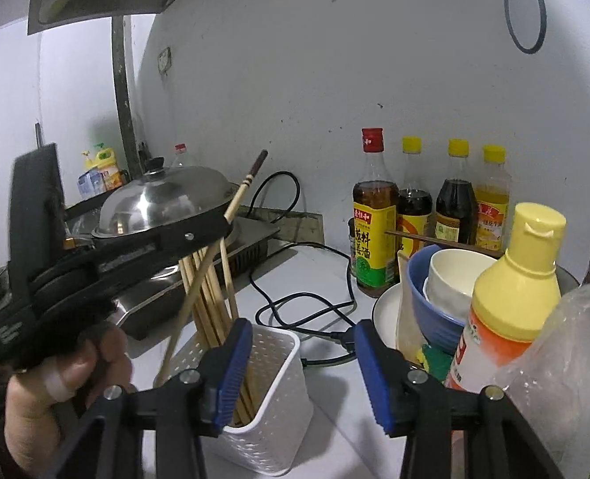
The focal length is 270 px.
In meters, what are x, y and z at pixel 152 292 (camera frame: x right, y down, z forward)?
(-0.228, 0.082, 0.382)

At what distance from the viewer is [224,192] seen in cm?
49.1

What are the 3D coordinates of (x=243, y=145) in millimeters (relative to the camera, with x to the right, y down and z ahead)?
(-134, -248, 672)

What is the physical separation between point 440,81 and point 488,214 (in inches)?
8.79

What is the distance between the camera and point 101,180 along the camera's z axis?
90.8cm

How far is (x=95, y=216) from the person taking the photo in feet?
2.913

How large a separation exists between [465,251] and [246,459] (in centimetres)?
33.7

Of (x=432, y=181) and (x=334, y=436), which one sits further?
(x=432, y=181)

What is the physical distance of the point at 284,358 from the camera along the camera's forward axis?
0.236m

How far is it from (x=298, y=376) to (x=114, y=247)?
175 millimetres

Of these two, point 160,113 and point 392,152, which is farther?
point 160,113

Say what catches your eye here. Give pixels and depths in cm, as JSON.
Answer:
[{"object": "bench", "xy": [342, 478], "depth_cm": 17.5}, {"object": "white holder", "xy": [273, 408], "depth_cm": 16.5}, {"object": "stacked bowls", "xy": [434, 306], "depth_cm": 22.2}]

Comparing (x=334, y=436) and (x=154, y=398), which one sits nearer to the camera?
(x=154, y=398)

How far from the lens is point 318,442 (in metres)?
0.218

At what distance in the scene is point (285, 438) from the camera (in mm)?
184

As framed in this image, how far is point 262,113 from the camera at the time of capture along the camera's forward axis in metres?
0.591

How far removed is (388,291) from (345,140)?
0.301 m

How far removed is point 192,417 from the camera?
2.39 inches
